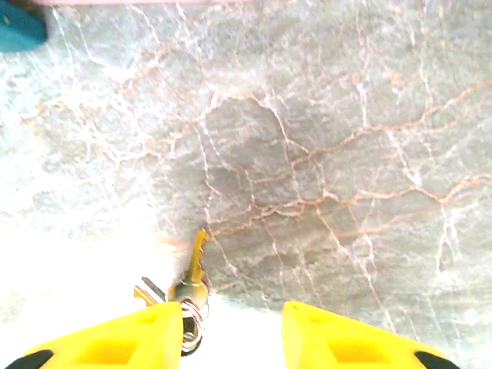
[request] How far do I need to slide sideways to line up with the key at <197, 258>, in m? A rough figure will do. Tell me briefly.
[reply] It comes to 0.01 m to the left.
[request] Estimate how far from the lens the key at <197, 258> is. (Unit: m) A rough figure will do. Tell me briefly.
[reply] 0.11 m, roughly.
